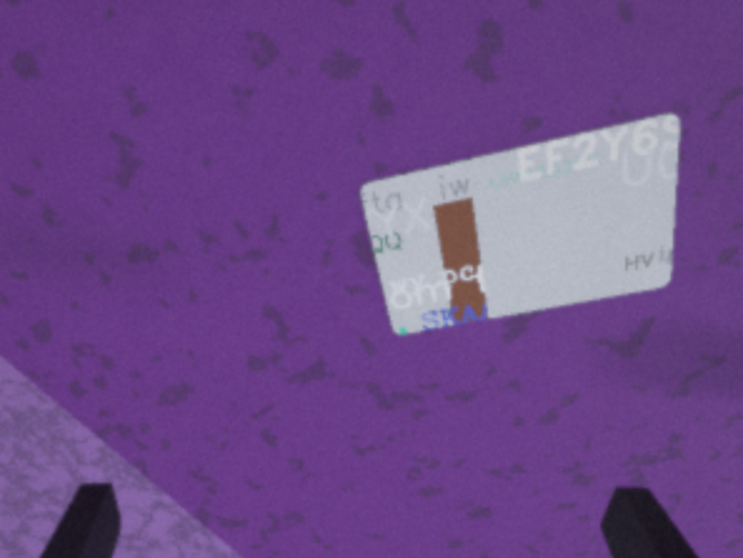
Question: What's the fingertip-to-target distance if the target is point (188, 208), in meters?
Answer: Around 0.103 meters, I'd say.

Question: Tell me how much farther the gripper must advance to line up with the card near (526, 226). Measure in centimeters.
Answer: 8.1 centimeters more.

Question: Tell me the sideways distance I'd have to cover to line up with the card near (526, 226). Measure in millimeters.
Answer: 52 millimeters to the right.

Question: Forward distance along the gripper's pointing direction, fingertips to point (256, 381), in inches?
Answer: Around 3.4 inches to go.

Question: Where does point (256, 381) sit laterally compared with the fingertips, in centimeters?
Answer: My estimate is 3.2 centimeters to the left.

